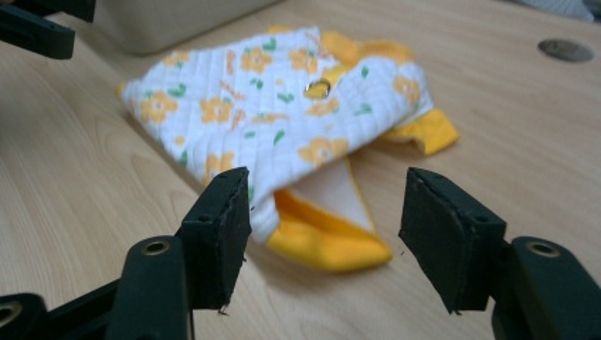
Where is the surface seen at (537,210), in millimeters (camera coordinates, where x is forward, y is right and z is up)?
(196, 152, -26)

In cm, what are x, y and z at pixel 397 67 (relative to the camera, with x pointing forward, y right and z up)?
(24.1, 7.6, 8.0)

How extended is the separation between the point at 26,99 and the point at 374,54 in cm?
33.6

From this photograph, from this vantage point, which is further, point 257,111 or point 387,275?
point 257,111

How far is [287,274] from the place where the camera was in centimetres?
17.5

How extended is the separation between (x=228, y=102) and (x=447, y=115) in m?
0.182

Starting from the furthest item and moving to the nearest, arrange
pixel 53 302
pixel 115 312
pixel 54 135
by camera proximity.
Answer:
pixel 54 135 > pixel 53 302 > pixel 115 312

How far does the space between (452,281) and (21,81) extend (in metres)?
0.429

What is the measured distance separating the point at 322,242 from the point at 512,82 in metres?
0.252

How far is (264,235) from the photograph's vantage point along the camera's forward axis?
153 mm

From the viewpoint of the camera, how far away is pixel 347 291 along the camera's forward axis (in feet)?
0.551

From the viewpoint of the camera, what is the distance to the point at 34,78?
1.066 feet

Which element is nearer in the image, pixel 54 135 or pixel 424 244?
pixel 424 244

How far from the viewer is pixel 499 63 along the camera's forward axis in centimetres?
30.7

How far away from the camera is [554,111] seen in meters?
0.257

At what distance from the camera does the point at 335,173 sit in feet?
0.628

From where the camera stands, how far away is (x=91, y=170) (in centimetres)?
23.5

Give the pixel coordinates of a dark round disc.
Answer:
[566,48]
